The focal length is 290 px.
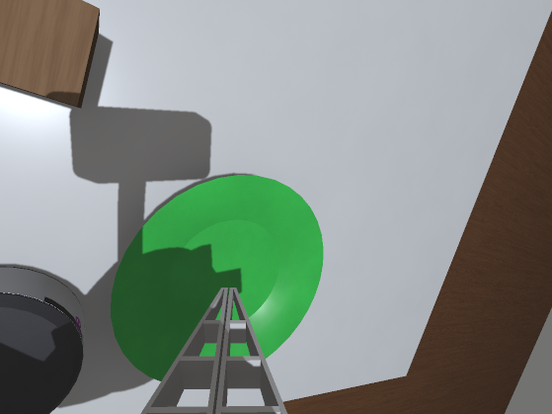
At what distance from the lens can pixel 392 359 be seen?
1.305 ft

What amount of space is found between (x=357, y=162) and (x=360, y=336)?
8.09 inches

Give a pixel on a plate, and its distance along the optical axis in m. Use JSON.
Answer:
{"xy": [213, 254], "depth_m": 0.206}

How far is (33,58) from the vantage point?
0.329 ft

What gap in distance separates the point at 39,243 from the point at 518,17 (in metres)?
0.51

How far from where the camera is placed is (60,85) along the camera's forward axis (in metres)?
0.11

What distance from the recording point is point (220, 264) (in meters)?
0.21

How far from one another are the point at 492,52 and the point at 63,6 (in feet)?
1.32

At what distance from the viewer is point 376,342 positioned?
0.37 metres

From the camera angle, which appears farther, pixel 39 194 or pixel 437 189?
pixel 437 189

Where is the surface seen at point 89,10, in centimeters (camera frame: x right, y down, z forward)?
(-7.4, -7.7, 10.5)

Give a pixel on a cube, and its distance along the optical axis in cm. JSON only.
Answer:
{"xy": [22, 32], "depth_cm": 9.7}

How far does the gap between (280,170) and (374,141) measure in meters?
0.10

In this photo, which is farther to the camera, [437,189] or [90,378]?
[437,189]

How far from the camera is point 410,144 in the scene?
0.30 metres

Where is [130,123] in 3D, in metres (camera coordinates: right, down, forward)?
(-0.084, -0.048, 0.158)

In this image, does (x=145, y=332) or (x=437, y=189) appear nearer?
(x=145, y=332)

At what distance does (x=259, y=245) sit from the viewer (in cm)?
22.6

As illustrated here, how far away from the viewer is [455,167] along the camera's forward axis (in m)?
0.35
